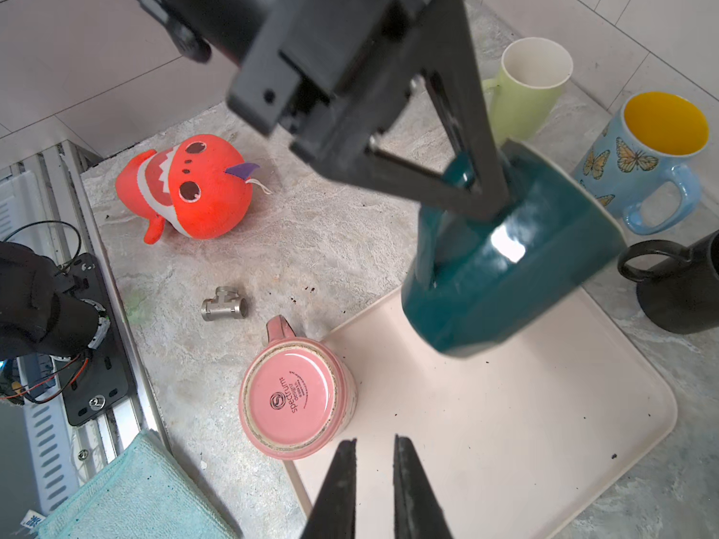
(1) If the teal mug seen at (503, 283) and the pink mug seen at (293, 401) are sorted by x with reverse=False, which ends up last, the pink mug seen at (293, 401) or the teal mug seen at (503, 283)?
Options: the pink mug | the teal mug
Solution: the teal mug
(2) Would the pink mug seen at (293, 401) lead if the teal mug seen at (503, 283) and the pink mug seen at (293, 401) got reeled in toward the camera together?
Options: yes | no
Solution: no
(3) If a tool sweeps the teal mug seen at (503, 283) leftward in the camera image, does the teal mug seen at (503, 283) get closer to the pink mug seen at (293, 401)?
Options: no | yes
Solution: yes
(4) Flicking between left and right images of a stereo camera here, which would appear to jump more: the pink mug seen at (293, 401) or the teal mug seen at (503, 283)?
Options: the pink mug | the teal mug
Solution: the teal mug
